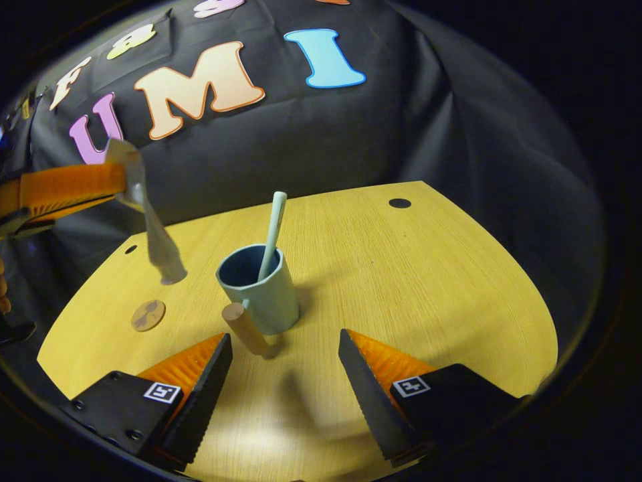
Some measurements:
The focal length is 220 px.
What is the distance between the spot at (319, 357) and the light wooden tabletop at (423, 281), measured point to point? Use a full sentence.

The 3D distance between the spot at (319, 357) and the light wooden tabletop at (423, 281) comes to 17.8 cm.

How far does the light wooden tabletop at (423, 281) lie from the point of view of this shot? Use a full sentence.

The depth of the light wooden tabletop at (423, 281) is 27.2 cm.

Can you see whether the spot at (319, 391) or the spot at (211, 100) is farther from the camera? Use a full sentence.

Between the spot at (319, 391) and the spot at (211, 100), the object deeper in the scene is the spot at (211, 100).

